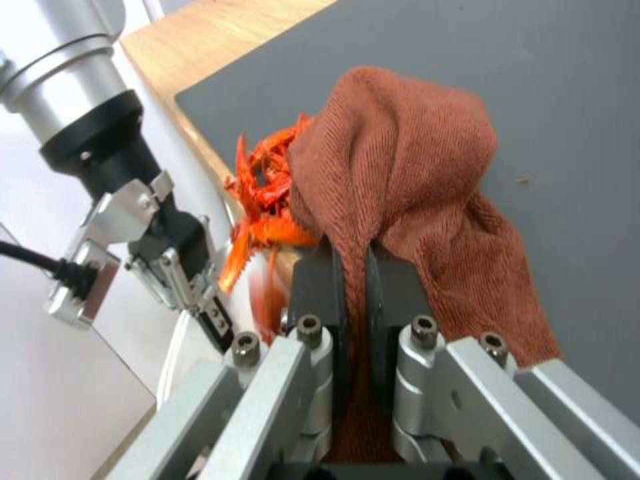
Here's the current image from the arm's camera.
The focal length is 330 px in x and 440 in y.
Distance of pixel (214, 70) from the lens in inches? ~15 inches.
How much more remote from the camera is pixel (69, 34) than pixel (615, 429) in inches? ~6 inches.
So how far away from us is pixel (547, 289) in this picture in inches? ~5 inches.
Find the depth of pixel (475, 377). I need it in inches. ~3 inches.
